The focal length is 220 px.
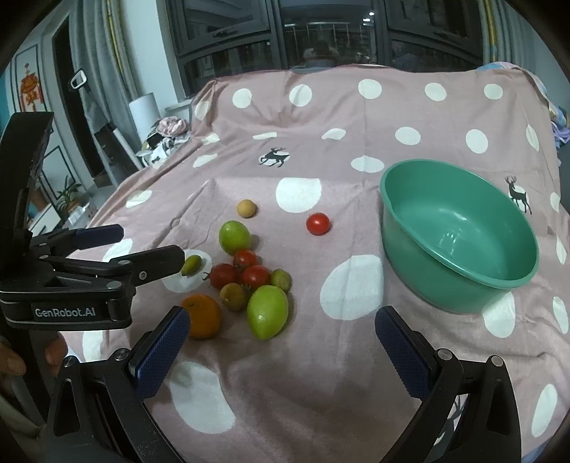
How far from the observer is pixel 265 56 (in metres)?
0.910

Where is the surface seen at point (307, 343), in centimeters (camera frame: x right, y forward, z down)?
(2.0, 16.5, 8.1)

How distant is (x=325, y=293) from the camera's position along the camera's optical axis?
20.1 centimetres

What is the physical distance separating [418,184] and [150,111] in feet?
4.185

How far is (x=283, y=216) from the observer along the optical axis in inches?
12.25

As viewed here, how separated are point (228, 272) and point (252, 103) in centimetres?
58.3

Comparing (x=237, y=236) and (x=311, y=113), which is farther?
(x=311, y=113)

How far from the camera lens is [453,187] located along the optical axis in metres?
0.234

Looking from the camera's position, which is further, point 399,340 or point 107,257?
point 107,257

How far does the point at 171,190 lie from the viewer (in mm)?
419

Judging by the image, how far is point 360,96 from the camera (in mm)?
483

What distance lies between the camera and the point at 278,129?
1.957 feet

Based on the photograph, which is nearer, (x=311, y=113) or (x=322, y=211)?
(x=322, y=211)

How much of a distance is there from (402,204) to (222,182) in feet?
0.941

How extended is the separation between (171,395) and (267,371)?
97 millimetres

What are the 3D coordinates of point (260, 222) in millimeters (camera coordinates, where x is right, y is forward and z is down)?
(-32, 309, -29)

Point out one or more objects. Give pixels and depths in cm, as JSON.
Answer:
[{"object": "empty green bowl", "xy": [459, 245], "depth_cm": 22.1}, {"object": "lone tomato", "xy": [317, 223], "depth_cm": 26.2}, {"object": "oval green fruit", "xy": [267, 312], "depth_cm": 17.3}, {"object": "round green fruit", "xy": [234, 237], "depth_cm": 24.0}, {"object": "tan fruit", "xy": [246, 207], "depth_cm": 31.2}]

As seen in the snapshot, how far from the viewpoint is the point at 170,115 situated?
111.9 cm
